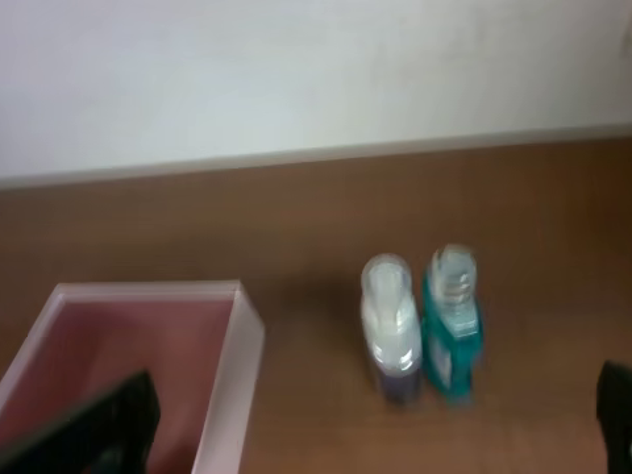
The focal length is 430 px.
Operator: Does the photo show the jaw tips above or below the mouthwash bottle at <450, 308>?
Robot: below
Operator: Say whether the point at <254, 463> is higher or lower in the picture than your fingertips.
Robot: lower
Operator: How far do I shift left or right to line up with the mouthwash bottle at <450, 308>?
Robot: right by 6.4cm
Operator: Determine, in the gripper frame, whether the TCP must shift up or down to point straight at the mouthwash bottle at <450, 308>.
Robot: down
